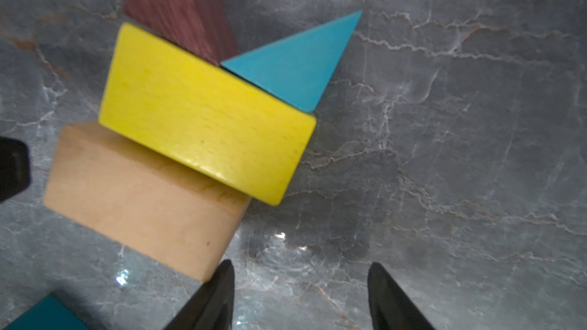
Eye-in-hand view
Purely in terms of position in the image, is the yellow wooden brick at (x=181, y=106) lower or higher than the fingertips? Higher
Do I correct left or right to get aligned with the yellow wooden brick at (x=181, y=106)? Left
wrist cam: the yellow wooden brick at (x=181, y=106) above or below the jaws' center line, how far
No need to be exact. Up 71 mm
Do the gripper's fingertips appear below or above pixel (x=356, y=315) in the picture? Above
